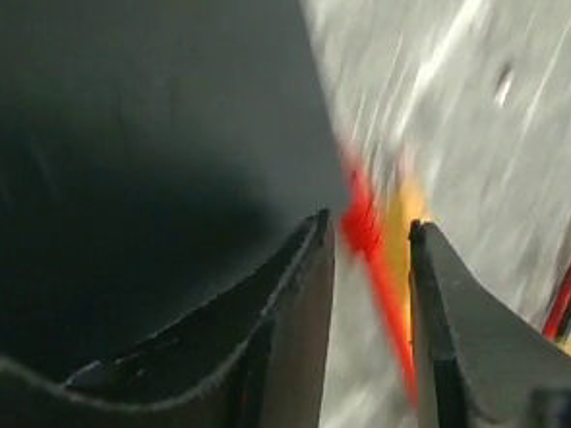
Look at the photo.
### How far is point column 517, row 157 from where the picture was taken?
About 28.1 centimeters.

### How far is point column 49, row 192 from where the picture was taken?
About 14.2 centimeters.

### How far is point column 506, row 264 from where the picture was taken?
About 30.0 centimeters.

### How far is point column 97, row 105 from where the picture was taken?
About 14.4 centimeters.

